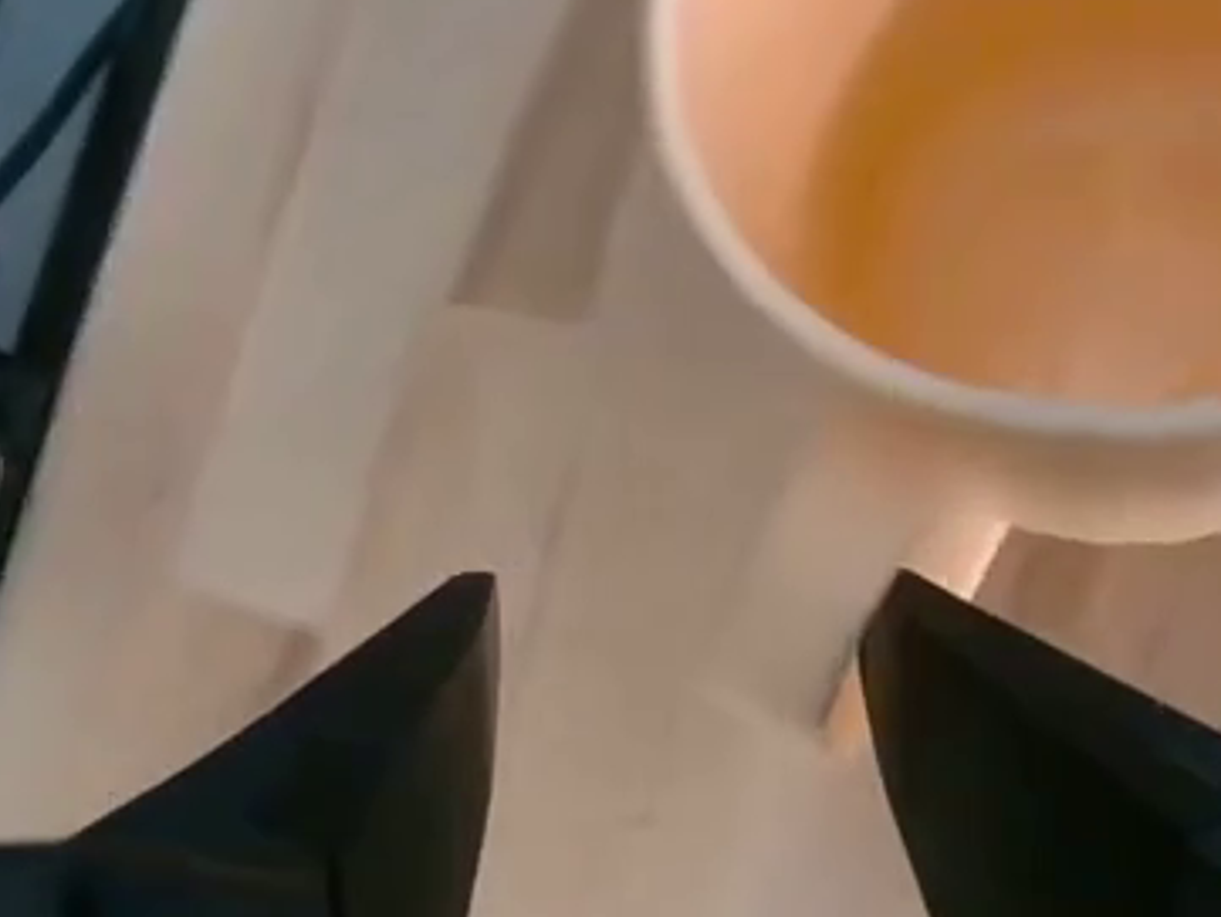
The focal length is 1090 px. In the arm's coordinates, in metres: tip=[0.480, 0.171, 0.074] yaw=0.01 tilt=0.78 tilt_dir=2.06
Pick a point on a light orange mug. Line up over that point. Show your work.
Light orange mug: at (1151, 99)
Spot straight below the gripper: (851, 673)
Gap right in the image: about 0.055 m
Gap up in the image: about 0.081 m
Image right, in the arm's axes = (cos(yaw), sin(yaw)) = (cos(0.01), sin(0.01)) = (1.000, 0.010)
Image up, in the arm's axes = (-sin(yaw), cos(yaw)) = (-0.010, 1.000)
Move = gap right * image right + gap up * image up = 0.055 * (1.000, 0.010) + 0.081 * (-0.010, 1.000) = (0.054, 0.082) m
New position = tip + move = (0.480, 0.171) + (0.054, 0.082) = (0.534, 0.253) m
Distance to move = sqrt(0.054^2 + 0.082^2) = 0.098 m
Lined up already (within 0.02 m)? 0.098 >= 0.02, so no
